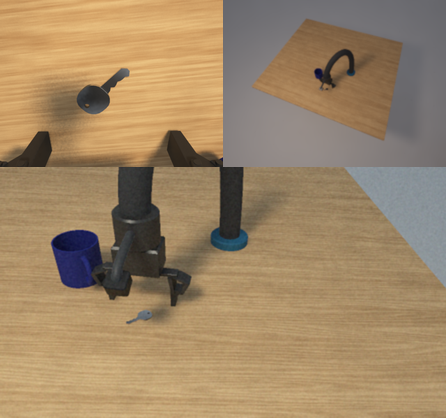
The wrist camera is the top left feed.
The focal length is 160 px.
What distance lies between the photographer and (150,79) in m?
0.12

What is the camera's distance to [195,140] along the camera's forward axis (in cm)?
14.9

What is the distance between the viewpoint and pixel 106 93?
0.12 metres

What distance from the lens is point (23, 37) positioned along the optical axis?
0.352 ft

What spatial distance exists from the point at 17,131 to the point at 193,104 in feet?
0.50

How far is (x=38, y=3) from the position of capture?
99mm

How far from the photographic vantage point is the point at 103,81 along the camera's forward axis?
12.2 centimetres

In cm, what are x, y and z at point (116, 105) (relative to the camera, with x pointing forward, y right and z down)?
(13.1, 0.4, 1.8)

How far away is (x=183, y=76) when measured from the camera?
122 millimetres

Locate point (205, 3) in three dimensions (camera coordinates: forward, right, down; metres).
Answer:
(0.101, 0.060, -0.051)

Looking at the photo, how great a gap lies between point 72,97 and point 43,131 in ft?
0.14

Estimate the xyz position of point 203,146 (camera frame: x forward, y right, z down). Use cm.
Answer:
(15.3, 8.8, 6.0)

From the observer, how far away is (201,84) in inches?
4.92

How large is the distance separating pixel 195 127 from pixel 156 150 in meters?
0.04

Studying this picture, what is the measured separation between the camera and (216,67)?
0.392 ft
